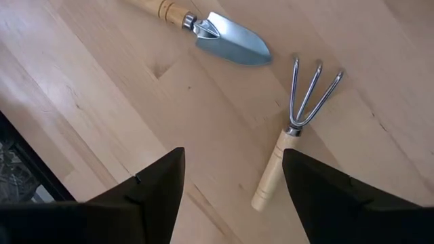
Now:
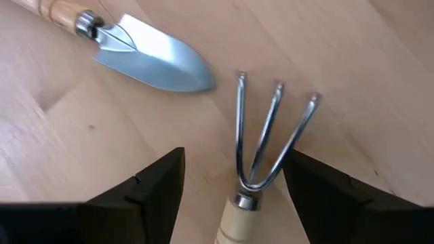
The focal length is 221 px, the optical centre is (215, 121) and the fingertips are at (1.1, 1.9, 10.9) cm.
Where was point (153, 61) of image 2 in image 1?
[232, 45]
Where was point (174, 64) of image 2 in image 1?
[246, 47]
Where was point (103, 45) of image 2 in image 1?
[198, 35]
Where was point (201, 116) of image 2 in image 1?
[263, 80]
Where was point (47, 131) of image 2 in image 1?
[159, 90]
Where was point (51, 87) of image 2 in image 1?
[161, 62]
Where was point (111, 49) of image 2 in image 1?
[203, 37]
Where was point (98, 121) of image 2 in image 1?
[193, 84]
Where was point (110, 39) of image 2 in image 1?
[203, 30]
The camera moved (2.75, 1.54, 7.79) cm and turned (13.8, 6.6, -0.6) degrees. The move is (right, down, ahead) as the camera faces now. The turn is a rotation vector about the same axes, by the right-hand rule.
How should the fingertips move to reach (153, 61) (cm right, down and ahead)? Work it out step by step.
Match in image 1: (232, 45)
Lens distortion: small
With the camera's turn undone = (232, 45) rotated by (-13.8, -6.6, 0.6) degrees = (207, 101)
Disparity in x = 207 - 153 = 54 px
Pixels from centre = 207 - 215 = -8 px
Depth = (focal length * move right - pixels from centre * move ahead) / disparity = (221 * 2.75 - (-8) * 7.79) / 54 = (607.75 - (-62.32)) / 54 = 670.07 / 54 = 12.4 cm
Right of the camera = (x - centre x) * depth / focal length = (153 - 215) * 12.4 / 221 = -3.5 cm
Down from the camera = (y - centre y) * depth / focal length = (61 - 121) * 12.4 / 221 = -3.4 cm
Offset = (right, down, depth) - fingertips = (-3.5, -3.4, 12.4) - (1.1, 1.9, 10.9) = (-4.6, -5.3, 1.5) cm
Between the fingers? no
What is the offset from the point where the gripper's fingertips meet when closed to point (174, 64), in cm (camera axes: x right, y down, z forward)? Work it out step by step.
Match in image 1: (246, 47)
Lens distortion: small
With the camera's turn undone = (246, 47) rotated by (-13.8, -6.6, 0.6) degrees = (220, 103)
Disparity in x = 220 - 174 = 46 px
Pixels from centre = 220 - 215 = 5 px
Depth = (focal length * move right - pixels from centre * move ahead) / disparity = (221 * 2.75 - 5 * 7.79) / 46 = (607.75 - 38.95) / 46 = 568.8 / 46 = 12.4 cm
Right of the camera = (x - centre x) * depth / focal length = (174 - 215) * 12.4 / 221 = -2.3 cm
Down from the camera = (y - centre y) * depth / focal length = (64 - 121) * 12.4 / 221 = -3.2 cm
Offset = (right, down, depth) - fingertips = (-2.3, -3.2, 12.4) - (1.1, 1.9, 10.9) = (-3.4, -5.1, 1.5) cm
Between the fingers? no
